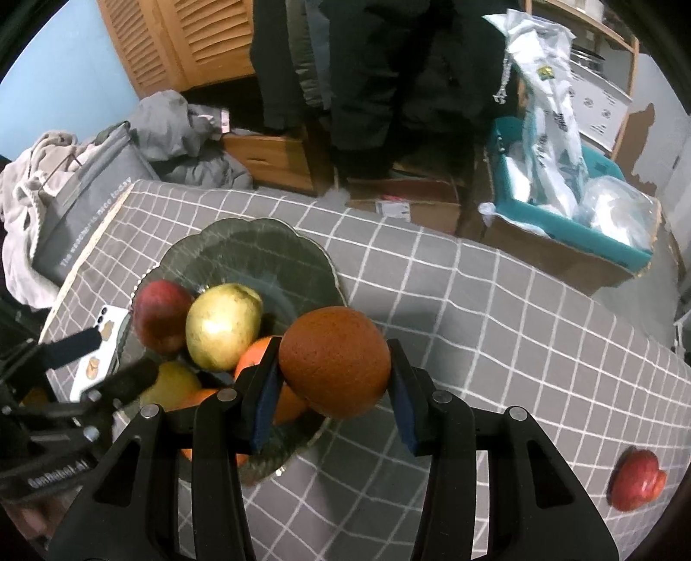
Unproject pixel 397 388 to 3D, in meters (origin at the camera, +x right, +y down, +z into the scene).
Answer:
(0.022, 0.039, 0.087)

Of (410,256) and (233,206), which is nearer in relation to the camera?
(410,256)

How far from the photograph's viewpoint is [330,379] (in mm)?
88

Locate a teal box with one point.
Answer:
[575,225]

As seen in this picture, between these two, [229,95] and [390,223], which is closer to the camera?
[390,223]

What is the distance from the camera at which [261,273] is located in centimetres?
26.4

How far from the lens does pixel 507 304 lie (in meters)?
0.196

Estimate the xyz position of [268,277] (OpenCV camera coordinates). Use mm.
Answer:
(-65, -2, 260)

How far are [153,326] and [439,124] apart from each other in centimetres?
53.4

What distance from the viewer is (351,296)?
9.34 inches

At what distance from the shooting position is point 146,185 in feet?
1.224

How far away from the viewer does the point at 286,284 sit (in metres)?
0.251

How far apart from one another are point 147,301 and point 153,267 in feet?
0.496

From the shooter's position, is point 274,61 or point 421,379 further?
point 274,61

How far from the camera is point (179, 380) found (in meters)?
0.181

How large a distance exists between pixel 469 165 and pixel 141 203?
0.715 metres

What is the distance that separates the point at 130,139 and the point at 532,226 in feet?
2.397

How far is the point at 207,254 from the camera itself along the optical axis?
0.287m
